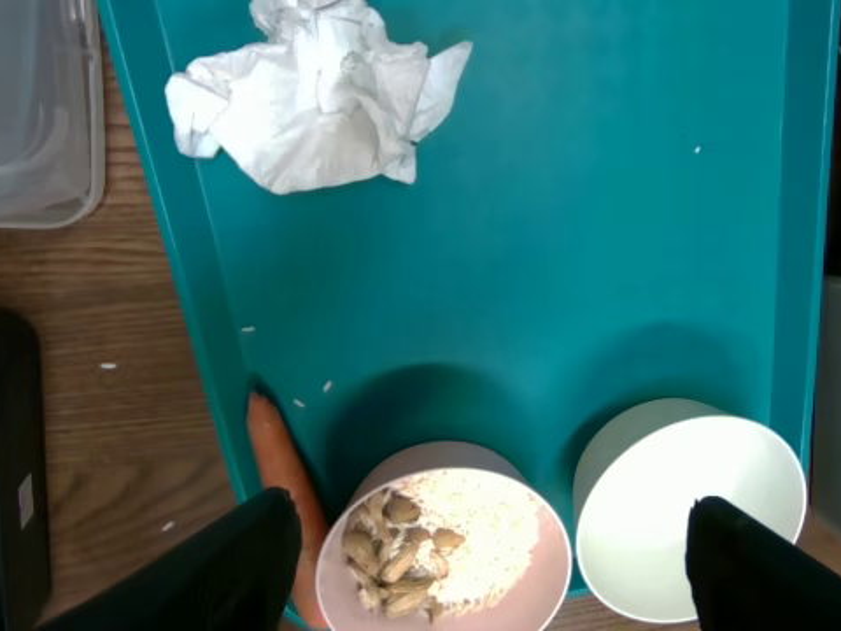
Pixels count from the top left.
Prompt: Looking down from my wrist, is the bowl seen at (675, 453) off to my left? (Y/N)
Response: N

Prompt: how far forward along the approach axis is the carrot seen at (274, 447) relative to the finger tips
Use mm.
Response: About 143 mm

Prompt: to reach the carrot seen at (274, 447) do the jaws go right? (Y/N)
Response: N

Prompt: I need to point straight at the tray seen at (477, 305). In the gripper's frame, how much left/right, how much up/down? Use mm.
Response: Left by 9 mm / down by 45 mm

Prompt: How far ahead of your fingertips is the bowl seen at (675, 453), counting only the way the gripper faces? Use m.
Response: About 0.163 m

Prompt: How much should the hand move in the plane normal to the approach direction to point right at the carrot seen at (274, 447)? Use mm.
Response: Left by 105 mm / down by 102 mm

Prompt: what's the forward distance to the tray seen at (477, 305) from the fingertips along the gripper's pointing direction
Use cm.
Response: About 18.0 cm

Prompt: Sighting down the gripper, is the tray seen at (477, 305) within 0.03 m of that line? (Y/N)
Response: N

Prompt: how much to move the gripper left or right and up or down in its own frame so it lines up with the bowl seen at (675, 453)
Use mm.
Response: Right by 93 mm / down by 121 mm

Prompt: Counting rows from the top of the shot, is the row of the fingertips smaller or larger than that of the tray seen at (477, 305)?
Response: Larger

